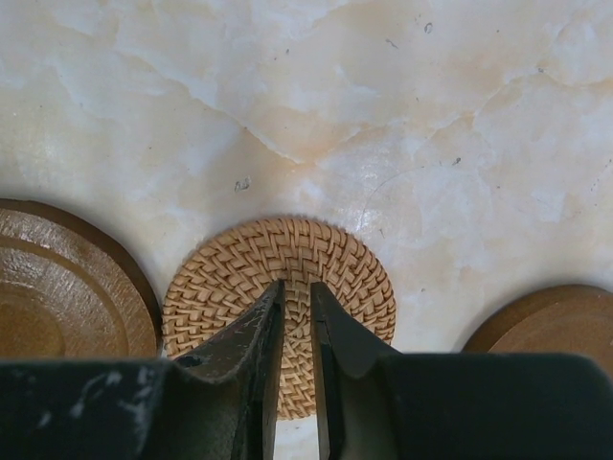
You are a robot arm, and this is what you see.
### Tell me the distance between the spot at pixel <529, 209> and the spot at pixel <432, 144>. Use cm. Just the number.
5.6

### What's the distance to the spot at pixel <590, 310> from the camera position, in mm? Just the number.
172

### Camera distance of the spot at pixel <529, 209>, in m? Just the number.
0.163

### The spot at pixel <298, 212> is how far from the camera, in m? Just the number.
0.149

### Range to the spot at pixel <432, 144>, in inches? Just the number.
5.8

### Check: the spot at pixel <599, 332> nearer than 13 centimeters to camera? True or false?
False

